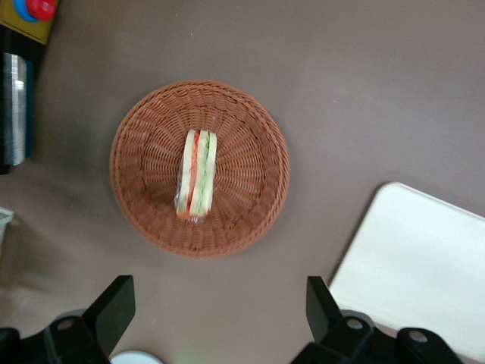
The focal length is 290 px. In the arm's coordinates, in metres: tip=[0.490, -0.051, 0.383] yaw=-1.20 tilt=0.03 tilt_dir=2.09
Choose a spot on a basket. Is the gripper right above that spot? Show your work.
Basket: pixel (242, 167)
Going straight down, the gripper lands at: (241, 180)
Gap right in the image ~ 0.002 m
Gap up in the image ~ 0.025 m
Image right, in the arm's axes = (cos(yaw), sin(yaw)) = (cos(-1.20), sin(-1.20)) = (0.362, -0.932)
Image up, in the arm's axes = (-sin(yaw), cos(yaw)) = (0.932, 0.362)
Move = gap right * image right + gap up * image up = 0.002 * (0.362, -0.932) + 0.025 * (0.932, 0.362) = (0.024, 0.007) m
Target = tip + move = (0.490, -0.051) + (0.024, 0.007) = (0.514, -0.044) m
Length of the move = sqrt(0.024**2 + 0.007**2) = 0.025 m
Lined up (within 0.02 m)? 0.025 >= 0.02, so no
